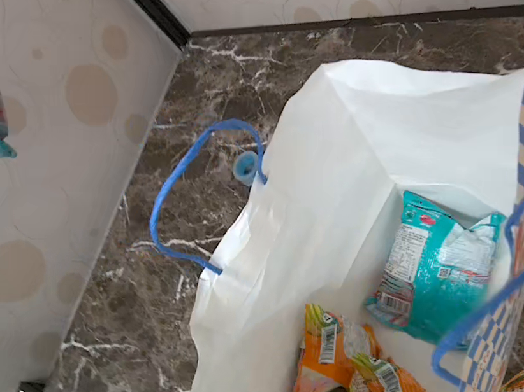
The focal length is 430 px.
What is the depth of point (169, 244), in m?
0.736
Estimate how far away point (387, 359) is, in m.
0.498
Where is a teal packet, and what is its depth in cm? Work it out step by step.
Location: (443, 254)
Opposite edges: (413, 336), (453, 219)
Size in pixels = √((453 - 413)² + (336 - 219)²) = 124 px
Actual size ≈ 13.2 cm
Depth = focal length × actual size / size in pixels = 430 × 13.2 / 124 = 45.8 cm
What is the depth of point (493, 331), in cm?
25.5
